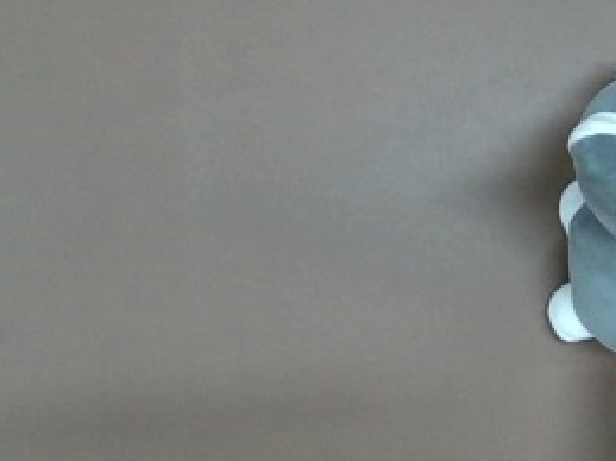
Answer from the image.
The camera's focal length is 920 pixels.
[INFO] the spot at (555, 445) distance from lens: 0.615 metres
[INFO] depth reading for the spot at (258, 455): 0.636 metres
[INFO] the spot at (79, 331) distance to camera: 0.648 metres
[INFO] the spot at (148, 86) distance from viewpoint: 0.643 metres
